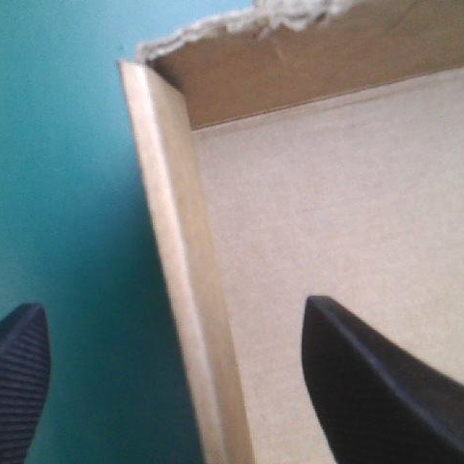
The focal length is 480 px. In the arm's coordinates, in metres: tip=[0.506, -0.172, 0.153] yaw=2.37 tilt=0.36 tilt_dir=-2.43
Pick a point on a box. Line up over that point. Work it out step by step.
Box: pixel (307, 130)
Spot straight below the gripper: (168, 286)
Gap right in the image ≈ 0.055 m
Gap up in the image ≈ 0.060 m
Image right, in the arm's axes = (cos(yaw), sin(yaw)) = (cos(2.37), sin(2.37)) = (-0.717, 0.697)
Image up, in the arm's axes = (-sin(yaw), cos(yaw)) = (-0.697, -0.717)
Move = gap right · image right + gap up · image up = 0.055 · (-0.717, 0.697) + 0.060 · (-0.697, -0.717) = (-0.081, -0.005) m
Target = tip + move = (0.506, -0.172) + (-0.081, -0.005) = (0.425, -0.177) m
Length of the move = √((-0.081)² + (-0.005)²) = 0.081 m
Lined up before moving (within 0.02 m)? 0.081 ≥ 0.02, so no
